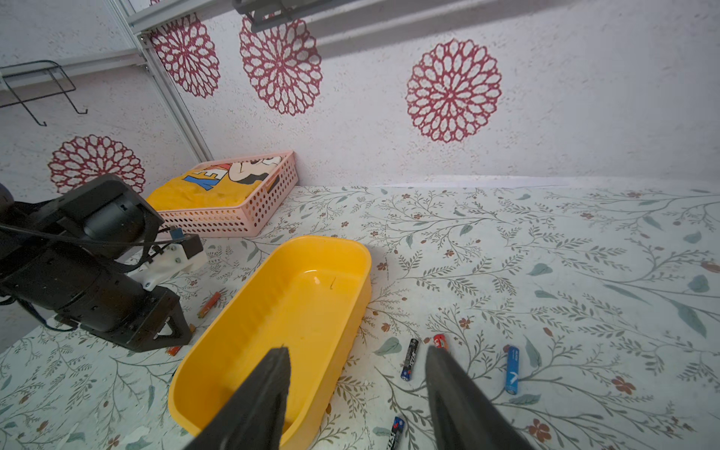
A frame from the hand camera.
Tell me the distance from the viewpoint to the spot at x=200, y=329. 386 millimetres
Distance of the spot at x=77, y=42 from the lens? 554 millimetres
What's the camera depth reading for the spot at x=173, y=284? 487 millimetres
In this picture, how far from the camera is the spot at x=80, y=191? 249 millimetres
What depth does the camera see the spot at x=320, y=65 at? 534 millimetres
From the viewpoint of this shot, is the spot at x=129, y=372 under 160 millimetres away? Nope
